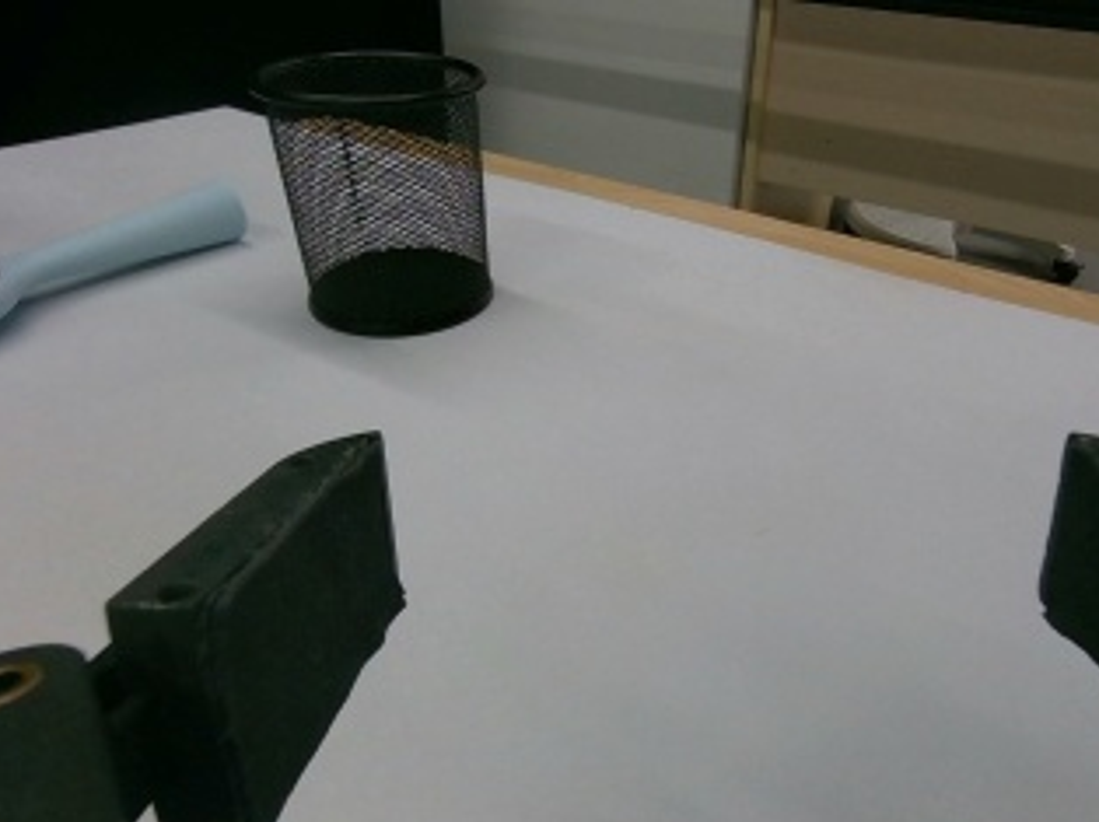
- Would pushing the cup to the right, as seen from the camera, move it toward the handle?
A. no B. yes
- A
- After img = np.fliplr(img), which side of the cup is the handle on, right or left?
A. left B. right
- B
